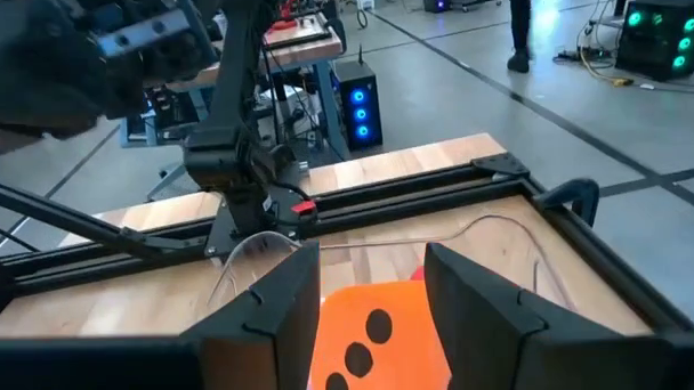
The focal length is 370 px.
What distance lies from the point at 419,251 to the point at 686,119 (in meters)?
2.555

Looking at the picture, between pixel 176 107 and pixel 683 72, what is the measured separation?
128.13 inches

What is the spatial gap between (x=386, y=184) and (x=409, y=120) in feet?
7.507

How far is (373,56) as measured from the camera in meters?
4.083

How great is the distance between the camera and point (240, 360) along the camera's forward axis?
0.045 m

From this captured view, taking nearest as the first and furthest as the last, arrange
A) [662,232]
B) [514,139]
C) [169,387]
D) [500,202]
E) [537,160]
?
1. [169,387]
2. [500,202]
3. [662,232]
4. [537,160]
5. [514,139]

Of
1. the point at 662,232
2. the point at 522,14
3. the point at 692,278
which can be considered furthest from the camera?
the point at 522,14

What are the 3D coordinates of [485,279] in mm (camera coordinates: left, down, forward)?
(-30, 18, 79)

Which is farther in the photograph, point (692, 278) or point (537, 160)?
point (537, 160)

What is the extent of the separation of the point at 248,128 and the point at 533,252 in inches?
14.23

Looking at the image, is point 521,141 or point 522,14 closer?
point 521,141

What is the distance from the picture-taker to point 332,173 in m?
0.638

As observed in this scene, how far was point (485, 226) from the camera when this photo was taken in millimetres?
462

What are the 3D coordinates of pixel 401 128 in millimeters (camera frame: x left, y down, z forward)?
(-386, -477, 2655)

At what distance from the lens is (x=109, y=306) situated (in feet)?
1.494

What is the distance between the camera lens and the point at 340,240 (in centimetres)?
48.7

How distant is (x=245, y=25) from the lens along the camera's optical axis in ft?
1.580

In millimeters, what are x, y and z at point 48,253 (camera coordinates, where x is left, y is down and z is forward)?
(444, 88, 542)

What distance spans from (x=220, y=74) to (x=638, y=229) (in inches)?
69.17

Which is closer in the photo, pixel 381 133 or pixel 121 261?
pixel 121 261

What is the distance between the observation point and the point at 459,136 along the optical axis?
7.973 feet

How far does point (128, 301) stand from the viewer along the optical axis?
456 mm

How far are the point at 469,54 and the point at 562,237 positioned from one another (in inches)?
144.22
